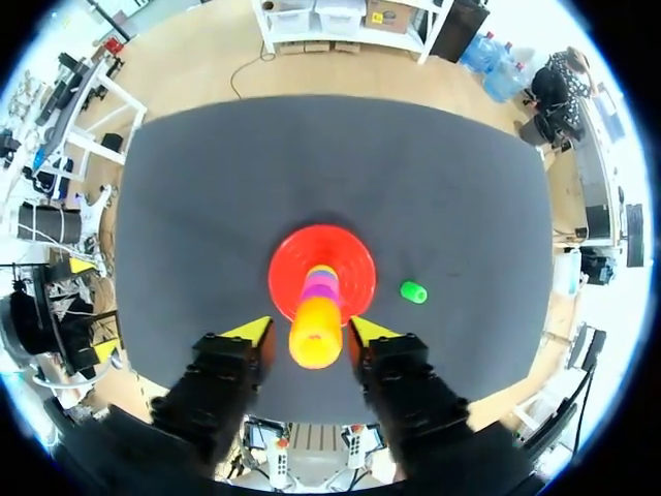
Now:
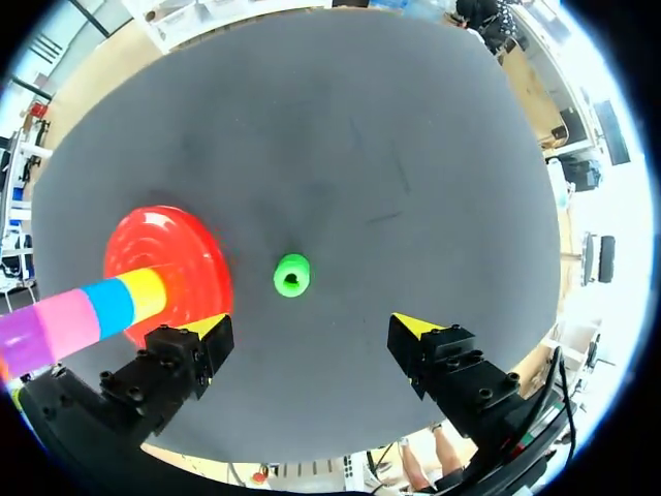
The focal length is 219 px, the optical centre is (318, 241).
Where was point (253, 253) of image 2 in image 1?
[395, 276]
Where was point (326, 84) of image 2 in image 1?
[452, 189]
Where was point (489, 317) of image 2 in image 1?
[488, 348]
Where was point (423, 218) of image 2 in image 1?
[473, 281]
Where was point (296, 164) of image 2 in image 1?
[428, 235]
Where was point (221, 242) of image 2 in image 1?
[379, 264]
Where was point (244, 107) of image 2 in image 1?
[408, 187]
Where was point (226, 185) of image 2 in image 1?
[391, 233]
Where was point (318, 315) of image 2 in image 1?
[413, 317]
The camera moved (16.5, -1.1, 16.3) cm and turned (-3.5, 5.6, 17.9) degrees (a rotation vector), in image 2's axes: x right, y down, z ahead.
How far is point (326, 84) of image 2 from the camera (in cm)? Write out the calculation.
Match in image 1: (452, 189)
Lens distortion: too large to triangulate
Estimated depth ~ 20.0 cm
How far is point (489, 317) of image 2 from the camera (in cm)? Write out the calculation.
Match in image 1: (488, 348)
Lens distortion: too large to triangulate
Estimated depth ~ 22.1 cm
